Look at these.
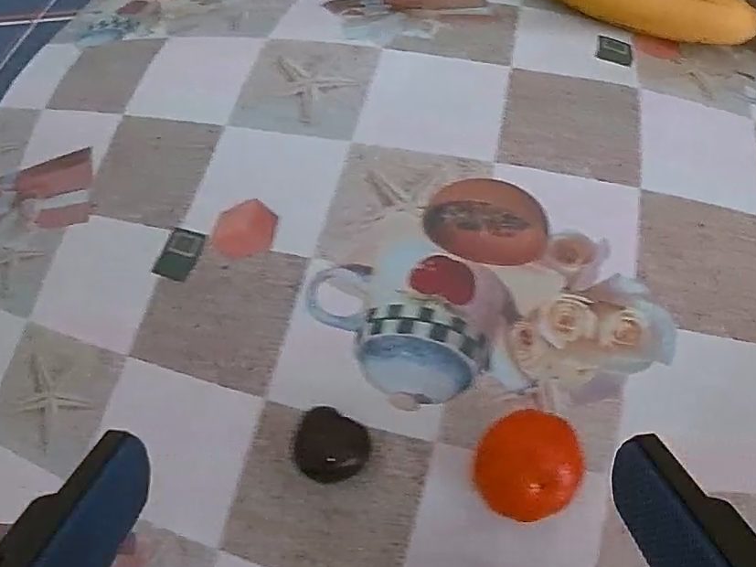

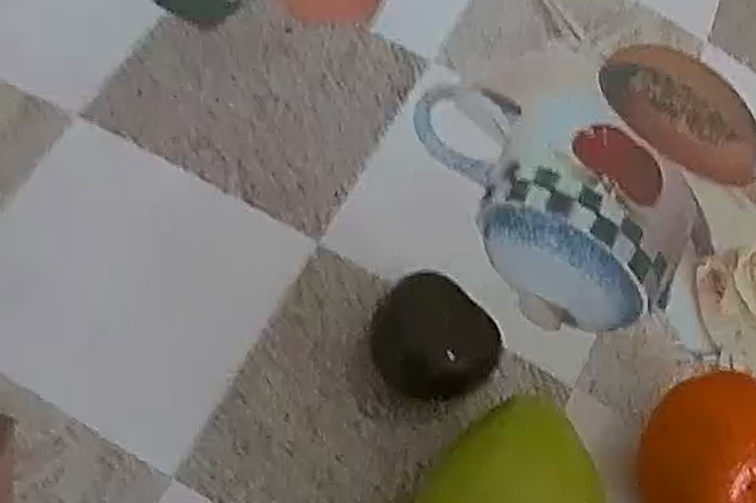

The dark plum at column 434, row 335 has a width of three centimetres.
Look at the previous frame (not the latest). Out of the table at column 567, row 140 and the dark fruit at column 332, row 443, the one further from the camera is the table.
